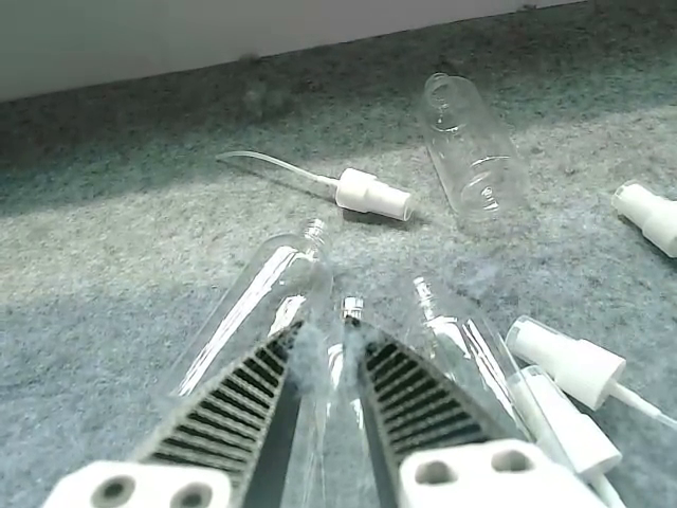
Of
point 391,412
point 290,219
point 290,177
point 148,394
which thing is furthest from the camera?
point 290,177

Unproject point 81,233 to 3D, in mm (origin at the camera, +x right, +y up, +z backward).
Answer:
(-162, 12, -302)

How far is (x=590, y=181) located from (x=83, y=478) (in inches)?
11.27

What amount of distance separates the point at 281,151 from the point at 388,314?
0.510 ft

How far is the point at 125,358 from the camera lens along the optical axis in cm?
23.6

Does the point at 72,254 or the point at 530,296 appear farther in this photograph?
the point at 72,254

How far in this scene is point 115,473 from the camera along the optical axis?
0.073 meters

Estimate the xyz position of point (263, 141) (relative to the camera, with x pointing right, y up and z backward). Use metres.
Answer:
(-0.054, 0.080, -0.343)

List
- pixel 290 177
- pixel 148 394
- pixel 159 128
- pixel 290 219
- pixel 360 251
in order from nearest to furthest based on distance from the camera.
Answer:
pixel 148 394, pixel 360 251, pixel 290 219, pixel 290 177, pixel 159 128

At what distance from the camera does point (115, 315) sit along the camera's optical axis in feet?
0.835

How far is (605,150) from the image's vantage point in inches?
11.55

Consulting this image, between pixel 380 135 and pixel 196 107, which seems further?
pixel 196 107

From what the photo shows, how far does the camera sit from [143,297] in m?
0.260

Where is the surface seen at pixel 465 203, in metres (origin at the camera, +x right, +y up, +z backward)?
(0.074, 0.029, -0.277)

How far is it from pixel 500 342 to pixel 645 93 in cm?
23.1

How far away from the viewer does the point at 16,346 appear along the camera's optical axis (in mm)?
250

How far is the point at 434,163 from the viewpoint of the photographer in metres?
0.305

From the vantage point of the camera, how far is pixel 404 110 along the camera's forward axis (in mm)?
347

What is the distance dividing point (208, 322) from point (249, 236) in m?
0.060

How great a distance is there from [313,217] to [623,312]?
0.549 ft

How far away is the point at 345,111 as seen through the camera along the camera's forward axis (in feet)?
1.166

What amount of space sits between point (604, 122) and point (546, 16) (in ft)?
0.499

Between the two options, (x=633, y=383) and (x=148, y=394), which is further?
(x=148, y=394)
